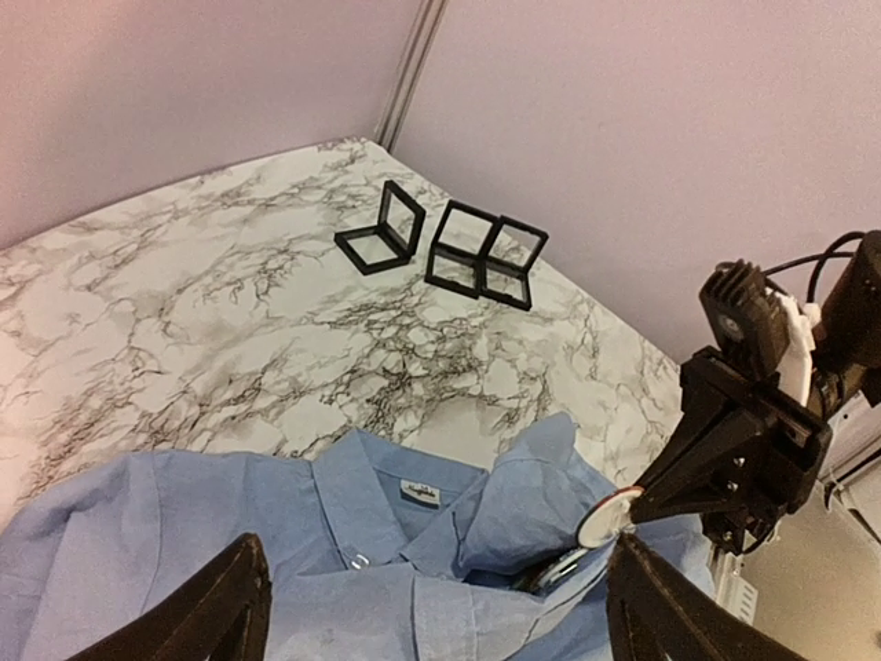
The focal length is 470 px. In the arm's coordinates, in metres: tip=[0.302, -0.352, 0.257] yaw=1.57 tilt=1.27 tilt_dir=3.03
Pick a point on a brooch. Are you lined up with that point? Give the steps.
Brooch: at (606, 523)
Spot straight below the gripper: (323, 646)
Error right in the picture ~ 0.116 m
Error up in the picture ~ 0.053 m
Picture right, in the arm's axes = (cos(yaw), sin(yaw)) = (cos(1.57), sin(1.57)) = (0.001, 1.000)
Picture up, in the arm's axes = (-sin(yaw), cos(yaw)) = (-1.000, 0.001)
Move = error right * picture right + error up * picture up = 0.116 * (0.001, 1.000) + 0.053 * (-1.000, 0.001) = (-0.053, 0.116) m
New position = tip + move = (0.302, -0.352) + (-0.053, 0.116) = (0.249, -0.236) m
Length of the move = sqrt((-0.053)**2 + 0.116**2) = 0.128 m
Lined up (within 0.02 m)? 0.128 >= 0.02, so no
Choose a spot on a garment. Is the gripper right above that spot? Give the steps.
Garment: at (167, 552)
Spot straight below the gripper: (323, 646)
Error right in the picture ~ -0.101 m
Error up in the picture ~ 0.044 m
Picture right, in the arm's axes = (cos(yaw), sin(yaw)) = (cos(1.57), sin(1.57)) = (0.001, 1.000)
Picture up, in the arm's axes = (-sin(yaw), cos(yaw)) = (-1.000, 0.001)
Move = error right * picture right + error up * picture up = -0.101 * (0.001, 1.000) + 0.044 * (-1.000, 0.001) = (-0.044, -0.101) m
New position = tip + move = (0.302, -0.352) + (-0.044, -0.101) = (0.258, -0.453) m
Length of the move = sqrt((-0.044)**2 + (-0.101)**2) = 0.110 m
Lined up (within 0.02 m)? 0.110 >= 0.02, so no
